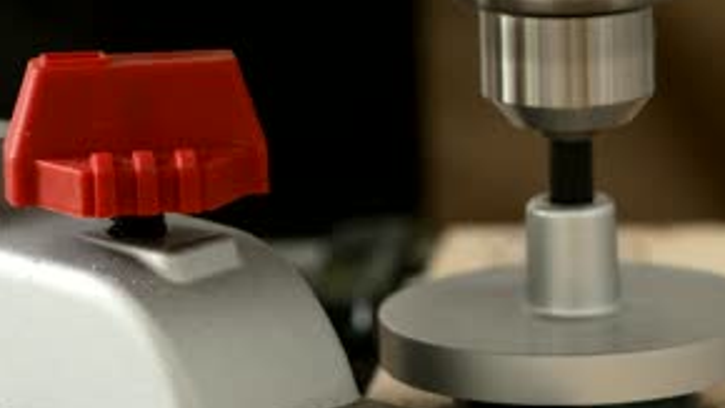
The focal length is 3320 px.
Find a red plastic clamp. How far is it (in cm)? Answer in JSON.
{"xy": [133, 133], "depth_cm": 69.4}
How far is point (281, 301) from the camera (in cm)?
71.9
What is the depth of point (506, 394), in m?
0.746
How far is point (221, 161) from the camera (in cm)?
69.1
